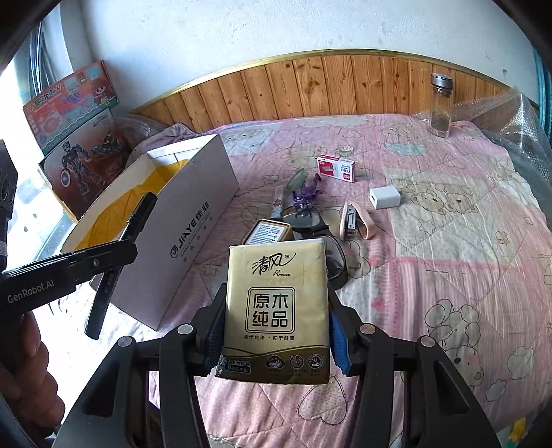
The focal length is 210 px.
depth check: the purple toy at [305, 193] vs the pink stapler at [355, 221], which is farther purple toy
Estimate how far from the lens the white charger at [385, 197] is. (in cm) 28.2
Out of the gold tissue pack at [276, 310] and the red-white box at [336, 168], which one is the farther away? red-white box
What's the depth to point [263, 51] (cm)? 49.1
Do you think point [156, 157] or point [319, 249] is closer to the camera? point [319, 249]
Is the distance from the camera to point [373, 82] greater than the distance to point [419, 140]? True or false? true
Give the 3D distance separating the purple toy at [305, 193] and the pink stapler at [355, 221]. (in cm) 8.6
